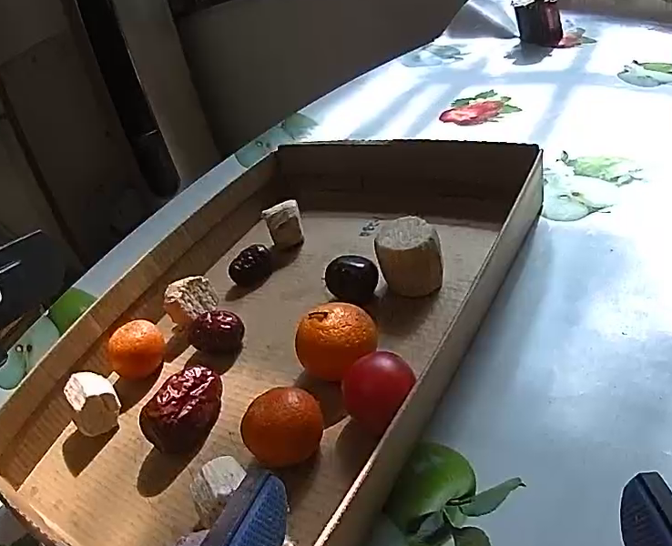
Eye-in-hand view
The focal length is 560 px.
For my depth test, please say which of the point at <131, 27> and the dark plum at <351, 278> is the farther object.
The point at <131, 27>.
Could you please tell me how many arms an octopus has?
An octopus has eight arms.
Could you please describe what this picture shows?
A shallow cardboard box holding orange fruits, dark and wrinkled red fruits, a smooth red ball-like item and pale chunky pieces sits on a fruit-printed tablecloth, with parts of a gripper at the edges.
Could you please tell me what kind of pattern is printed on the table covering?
It has a pattern of fruit and green leaves on a pale background.
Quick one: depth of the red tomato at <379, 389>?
202 mm.
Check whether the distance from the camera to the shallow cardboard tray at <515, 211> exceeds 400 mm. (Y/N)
N.
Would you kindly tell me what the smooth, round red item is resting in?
A shallow cardboard box
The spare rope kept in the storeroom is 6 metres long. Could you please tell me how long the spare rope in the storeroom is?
6 metres
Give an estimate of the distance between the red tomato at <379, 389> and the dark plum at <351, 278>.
85 mm.
